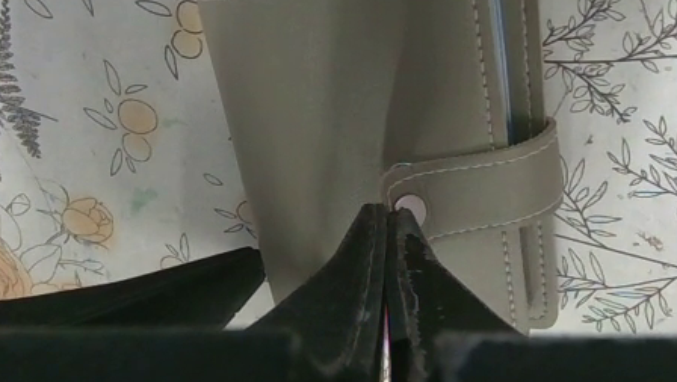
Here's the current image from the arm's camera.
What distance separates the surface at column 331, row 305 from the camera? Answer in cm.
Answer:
9.0 centimetres.
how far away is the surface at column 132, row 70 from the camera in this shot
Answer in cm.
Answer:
18.8 centimetres.
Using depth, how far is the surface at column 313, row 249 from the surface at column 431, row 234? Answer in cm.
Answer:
3.7 centimetres.
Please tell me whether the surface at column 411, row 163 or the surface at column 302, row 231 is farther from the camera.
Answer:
The surface at column 302, row 231.
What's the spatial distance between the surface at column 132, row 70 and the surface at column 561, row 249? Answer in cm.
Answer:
12.9 centimetres.
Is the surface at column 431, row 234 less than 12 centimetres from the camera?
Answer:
Nope.
